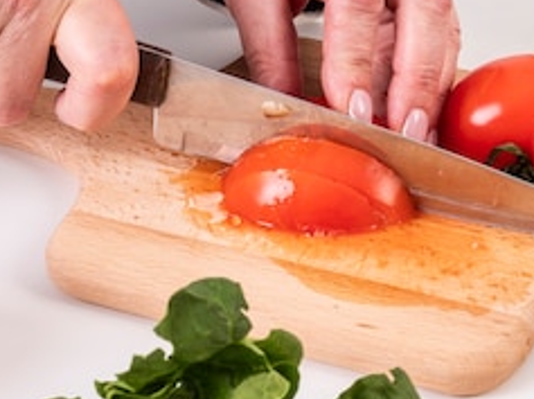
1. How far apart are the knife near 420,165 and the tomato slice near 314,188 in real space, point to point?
4.5cm
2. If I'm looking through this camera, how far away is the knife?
105.9cm
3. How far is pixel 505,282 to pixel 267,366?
18.7cm
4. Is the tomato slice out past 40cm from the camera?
yes
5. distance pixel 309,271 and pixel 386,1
18.6cm
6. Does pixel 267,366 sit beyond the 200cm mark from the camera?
no
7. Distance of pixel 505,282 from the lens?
101.3cm
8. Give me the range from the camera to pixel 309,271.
102.3cm
